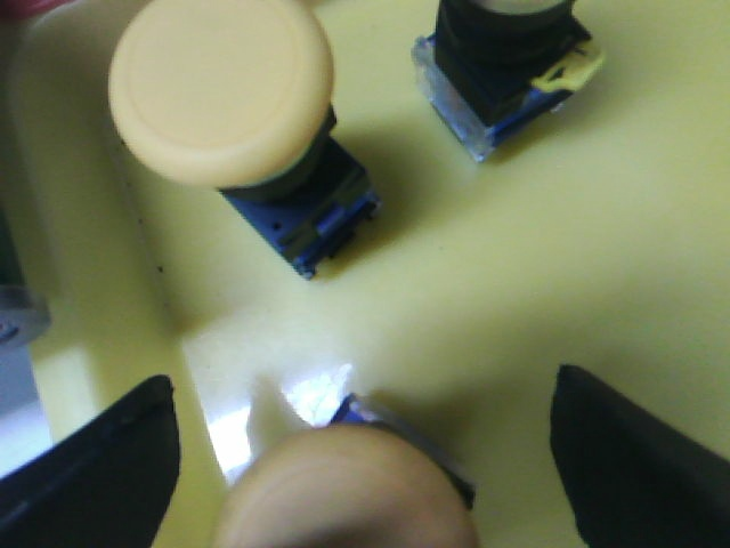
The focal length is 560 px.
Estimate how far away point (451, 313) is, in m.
0.16
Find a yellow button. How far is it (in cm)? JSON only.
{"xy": [221, 82], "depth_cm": 9.1}
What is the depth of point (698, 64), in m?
0.17
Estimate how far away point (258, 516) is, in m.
0.07
